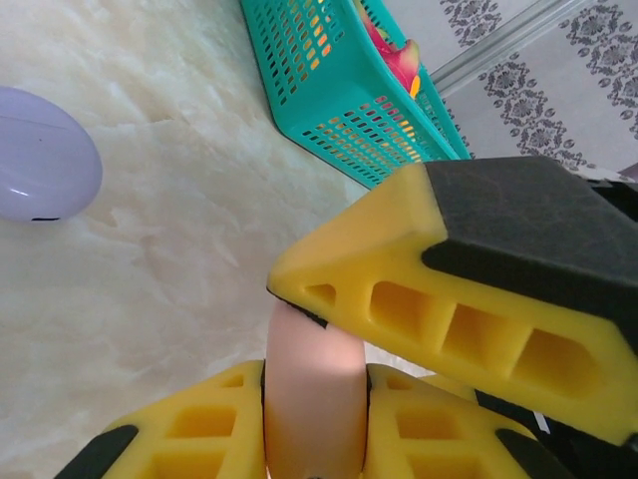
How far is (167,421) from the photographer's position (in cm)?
6.4

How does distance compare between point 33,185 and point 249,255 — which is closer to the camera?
point 33,185

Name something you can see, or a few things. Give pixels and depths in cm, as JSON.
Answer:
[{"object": "pink charging case", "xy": [311, 369], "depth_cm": 7.1}, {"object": "lilac case", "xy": [40, 155], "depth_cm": 13.0}]

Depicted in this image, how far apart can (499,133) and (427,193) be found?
68.4 centimetres

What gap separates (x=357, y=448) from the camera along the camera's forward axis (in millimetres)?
72

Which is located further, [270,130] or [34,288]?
[270,130]

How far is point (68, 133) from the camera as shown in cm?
14.2

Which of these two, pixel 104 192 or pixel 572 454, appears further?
pixel 104 192

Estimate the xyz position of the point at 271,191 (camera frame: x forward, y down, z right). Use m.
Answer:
(0.282, -0.037, -0.029)

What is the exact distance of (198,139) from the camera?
0.240m

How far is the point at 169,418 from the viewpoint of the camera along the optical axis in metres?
0.065

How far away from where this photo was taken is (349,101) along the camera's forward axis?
0.293 m

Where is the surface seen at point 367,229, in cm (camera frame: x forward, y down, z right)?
(6.9, -0.2, 1.0)

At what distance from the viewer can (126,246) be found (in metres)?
0.165

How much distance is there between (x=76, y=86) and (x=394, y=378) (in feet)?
0.627

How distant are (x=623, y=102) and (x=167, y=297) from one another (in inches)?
27.28

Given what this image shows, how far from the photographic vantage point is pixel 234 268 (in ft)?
0.702

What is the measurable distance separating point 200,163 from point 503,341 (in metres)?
0.207
